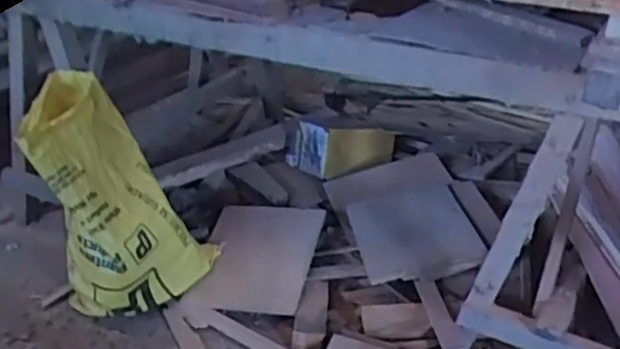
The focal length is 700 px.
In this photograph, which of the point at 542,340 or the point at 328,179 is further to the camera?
the point at 328,179

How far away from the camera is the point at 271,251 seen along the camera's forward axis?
75.13 inches

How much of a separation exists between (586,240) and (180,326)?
1.00 metres

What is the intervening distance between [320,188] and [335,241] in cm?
25.9

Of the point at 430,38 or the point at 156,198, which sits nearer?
the point at 430,38

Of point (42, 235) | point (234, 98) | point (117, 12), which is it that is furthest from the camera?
point (234, 98)

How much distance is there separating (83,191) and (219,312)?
456 millimetres

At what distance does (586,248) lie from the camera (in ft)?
5.26

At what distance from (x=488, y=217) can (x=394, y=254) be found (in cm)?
28.4

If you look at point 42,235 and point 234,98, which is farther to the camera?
point 234,98

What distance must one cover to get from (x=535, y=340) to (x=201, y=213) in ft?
3.67

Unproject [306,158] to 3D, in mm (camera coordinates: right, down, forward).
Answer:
(-10, -52, 2240)

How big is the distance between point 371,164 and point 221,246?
0.62 m

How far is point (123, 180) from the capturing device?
5.579 feet

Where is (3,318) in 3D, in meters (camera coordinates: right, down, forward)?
(-0.786, 0.368, 1.788)

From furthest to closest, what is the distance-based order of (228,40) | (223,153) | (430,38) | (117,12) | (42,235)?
(223,153) > (42,235) > (117,12) > (228,40) > (430,38)

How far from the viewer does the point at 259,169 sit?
2.27 meters

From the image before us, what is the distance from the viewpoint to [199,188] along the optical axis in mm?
2343

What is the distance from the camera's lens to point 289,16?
149.8 centimetres

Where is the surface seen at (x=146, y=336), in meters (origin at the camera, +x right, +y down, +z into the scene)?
(-0.407, 0.402, 1.729)

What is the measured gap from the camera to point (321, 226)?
1993 mm

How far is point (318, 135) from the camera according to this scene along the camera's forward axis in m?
2.22

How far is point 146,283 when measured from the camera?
5.619ft
